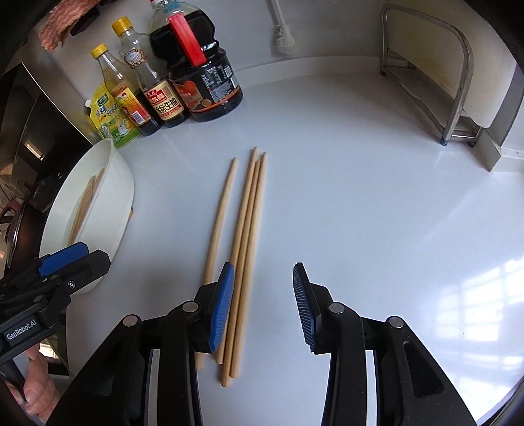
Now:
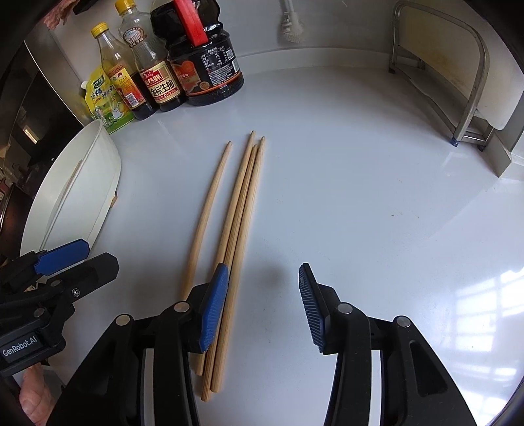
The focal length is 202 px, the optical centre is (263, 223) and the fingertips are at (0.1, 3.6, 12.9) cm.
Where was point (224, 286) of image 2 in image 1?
[231, 286]
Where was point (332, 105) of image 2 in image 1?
[327, 115]
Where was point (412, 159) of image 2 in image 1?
[402, 162]
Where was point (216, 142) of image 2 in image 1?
[223, 157]
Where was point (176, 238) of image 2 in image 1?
[192, 247]
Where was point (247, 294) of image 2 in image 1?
[258, 292]
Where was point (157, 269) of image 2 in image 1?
[176, 275]
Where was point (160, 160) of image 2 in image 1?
[171, 176]
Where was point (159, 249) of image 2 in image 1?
[176, 257]
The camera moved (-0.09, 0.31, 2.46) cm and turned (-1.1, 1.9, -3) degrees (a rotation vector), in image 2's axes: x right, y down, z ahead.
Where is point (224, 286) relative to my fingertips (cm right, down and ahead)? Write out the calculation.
Match in image 1: (231, 286)
Lens distortion: small
With the camera's turn undone = (231, 286) rotated by (1.1, -1.9, 3) degrees = (221, 280)
Parallax in y = 280 − 286 = -6 px, too small to triangulate
Estimated depth ≈ 10.9 cm
Right of the camera ≈ -2.2 cm
Down from the camera ≈ 3.6 cm
From the fingertips = (right, down, depth) − fingertips = (-2.2, 3.6, 10.9) − (0.1, 3.6, 12.9) = (-2.3, 0.0, -2.0) cm
Between the fingers? maybe
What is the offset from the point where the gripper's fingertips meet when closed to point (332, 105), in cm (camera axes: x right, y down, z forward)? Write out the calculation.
Match in image 1: (327, 115)
Lens distortion: too large to triangulate
Estimated depth ≈ 21.5 cm
Right of the camera ≈ 8.9 cm
Down from the camera ≈ -15.1 cm
From the fingertips = (right, down, depth) − fingertips = (8.9, -15.1, 21.5) − (0.1, 3.6, 12.9) = (8.8, -18.7, 8.6) cm
Between the fingers? no
